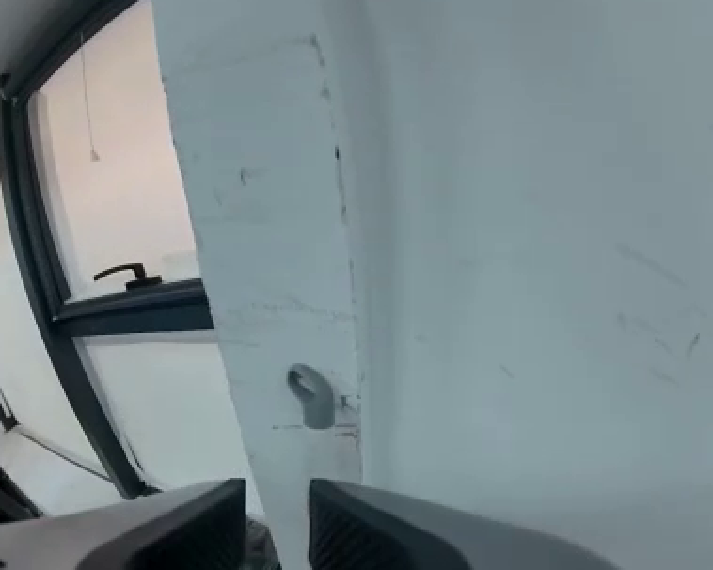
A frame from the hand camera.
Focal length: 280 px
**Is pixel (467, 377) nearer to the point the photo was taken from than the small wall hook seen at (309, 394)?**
nope

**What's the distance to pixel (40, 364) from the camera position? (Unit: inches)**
about 27.6 in

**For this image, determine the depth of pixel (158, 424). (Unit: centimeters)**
about 67.8 cm

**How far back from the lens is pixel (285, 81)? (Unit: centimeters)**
about 15.0 cm

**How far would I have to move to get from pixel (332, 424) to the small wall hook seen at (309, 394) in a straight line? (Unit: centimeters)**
about 3.1 cm

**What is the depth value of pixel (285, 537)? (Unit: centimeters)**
about 23.5 cm

